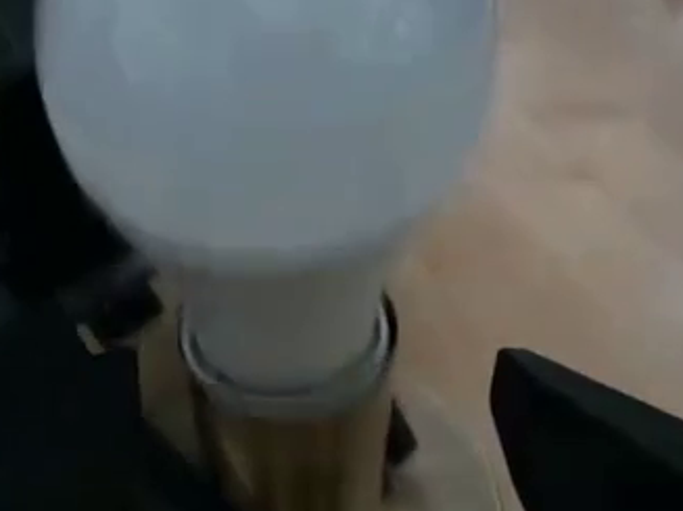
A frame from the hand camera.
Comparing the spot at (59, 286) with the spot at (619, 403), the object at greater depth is the spot at (59, 286).
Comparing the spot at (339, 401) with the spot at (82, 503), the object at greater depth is the spot at (339, 401).
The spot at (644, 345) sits 24 cm from the camera.
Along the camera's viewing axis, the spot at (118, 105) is 8 cm out.
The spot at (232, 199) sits 8 cm from the camera.
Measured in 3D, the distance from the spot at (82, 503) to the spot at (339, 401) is 5 cm.
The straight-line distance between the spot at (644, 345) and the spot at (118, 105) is 21 cm.
